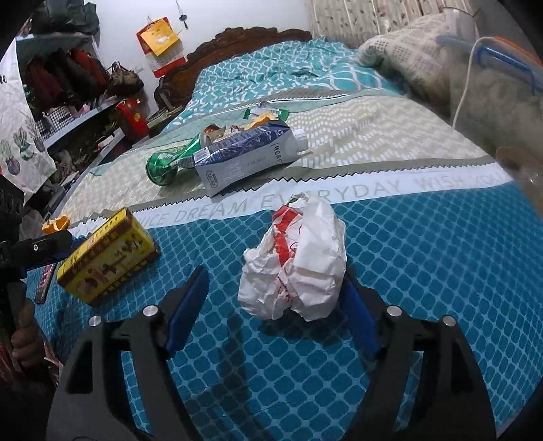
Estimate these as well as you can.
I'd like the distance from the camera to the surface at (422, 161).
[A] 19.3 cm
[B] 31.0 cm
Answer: A
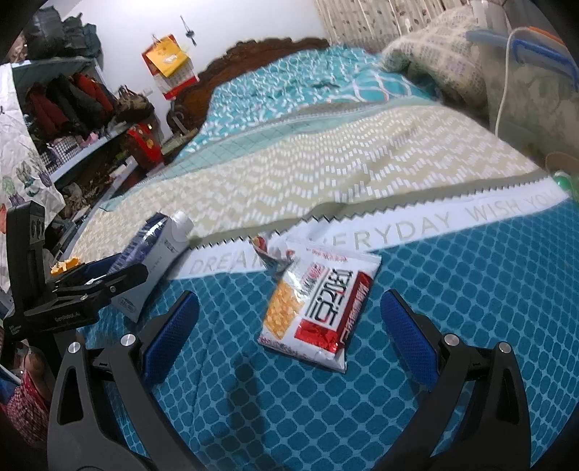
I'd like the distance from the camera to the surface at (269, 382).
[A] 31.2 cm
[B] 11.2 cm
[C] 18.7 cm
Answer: B
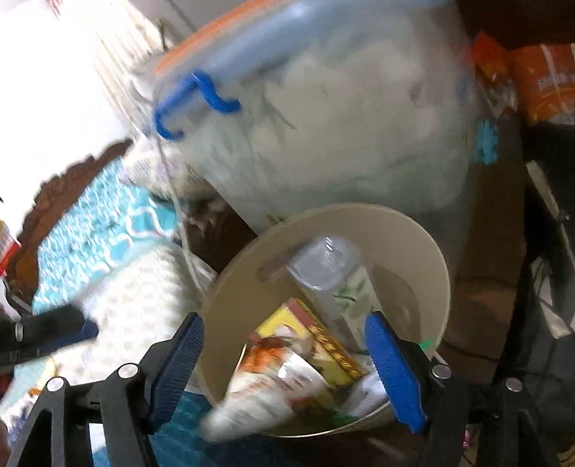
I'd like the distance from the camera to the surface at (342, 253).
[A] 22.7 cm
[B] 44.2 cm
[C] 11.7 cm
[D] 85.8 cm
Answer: A
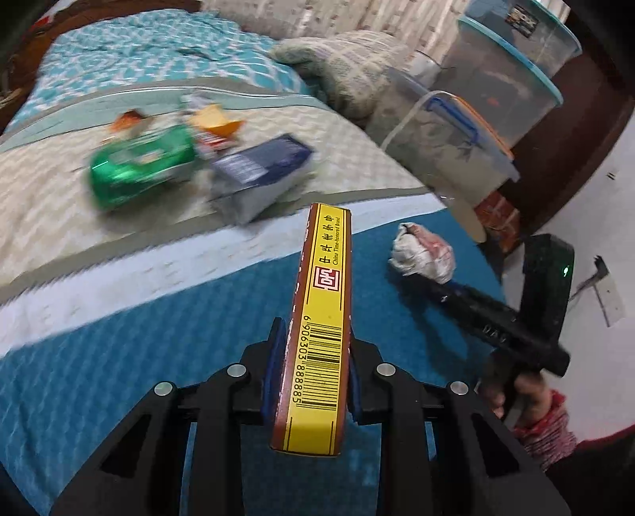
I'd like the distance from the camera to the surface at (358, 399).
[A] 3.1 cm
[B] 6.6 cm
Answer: B
